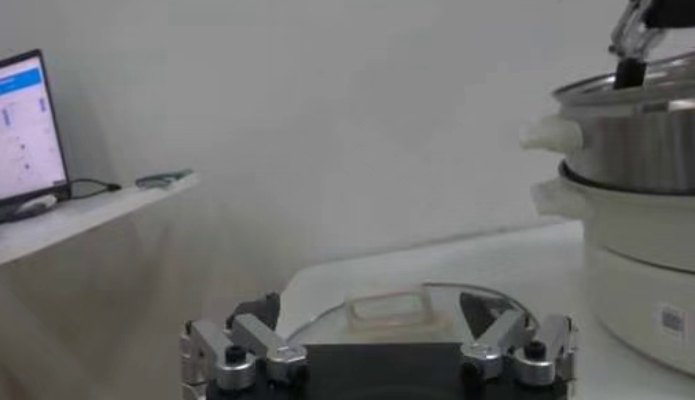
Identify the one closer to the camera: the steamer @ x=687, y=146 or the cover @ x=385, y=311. steamer
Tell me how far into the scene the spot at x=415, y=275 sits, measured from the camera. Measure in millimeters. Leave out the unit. 638
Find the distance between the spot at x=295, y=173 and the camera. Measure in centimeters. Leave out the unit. 76.4
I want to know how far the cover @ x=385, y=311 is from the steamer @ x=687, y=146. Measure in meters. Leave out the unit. 0.298
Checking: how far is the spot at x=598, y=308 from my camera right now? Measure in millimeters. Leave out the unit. 409
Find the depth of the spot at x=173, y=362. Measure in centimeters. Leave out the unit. 90.8
